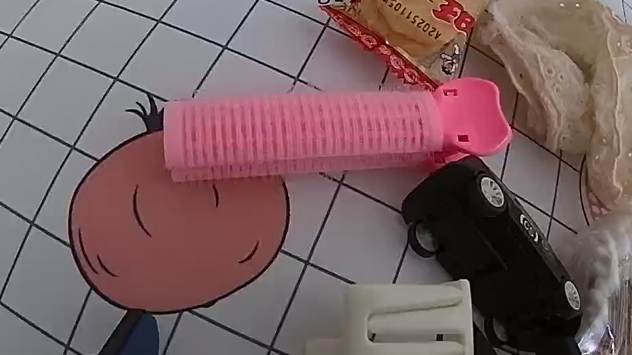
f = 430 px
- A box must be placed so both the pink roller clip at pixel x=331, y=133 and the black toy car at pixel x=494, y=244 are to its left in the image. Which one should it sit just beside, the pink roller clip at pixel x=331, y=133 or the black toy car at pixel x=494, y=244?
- The black toy car
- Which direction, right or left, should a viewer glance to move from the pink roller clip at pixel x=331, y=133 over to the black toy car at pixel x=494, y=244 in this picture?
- Right
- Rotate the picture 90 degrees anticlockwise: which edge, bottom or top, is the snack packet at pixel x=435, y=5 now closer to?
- Top
